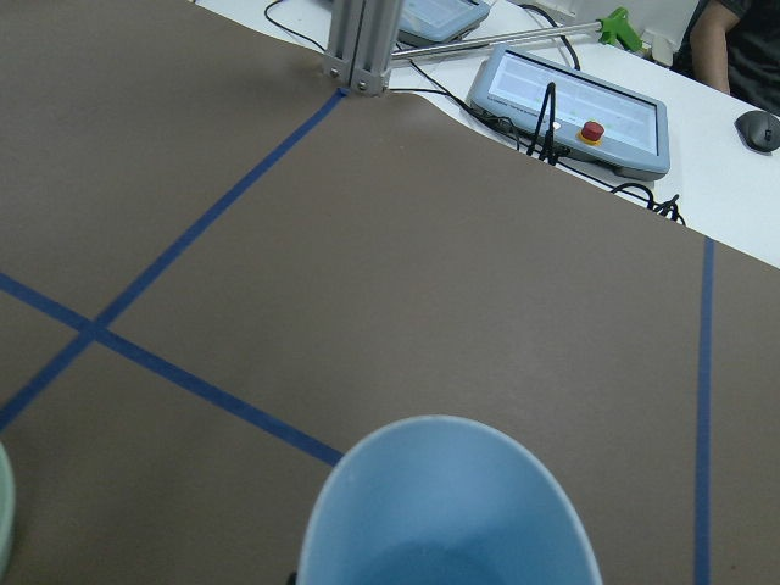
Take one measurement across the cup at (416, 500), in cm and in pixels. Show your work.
Actual size ≈ 7.4 cm
Opposite edges: (317, 500), (569, 500)
Apparent size = 569 - 317 = 252 px
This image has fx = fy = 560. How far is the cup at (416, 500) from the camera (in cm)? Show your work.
Distance from the camera = focal length * actual size / apparent size = 560 * 7.4 / 252 = 16.4 cm
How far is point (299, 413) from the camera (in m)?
0.342
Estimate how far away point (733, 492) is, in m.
0.377
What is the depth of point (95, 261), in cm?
37.9
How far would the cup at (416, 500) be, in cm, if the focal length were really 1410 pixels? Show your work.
Distance from the camera = focal length * actual size / apparent size = 1410 * 7.4 / 252 = 41.4 cm
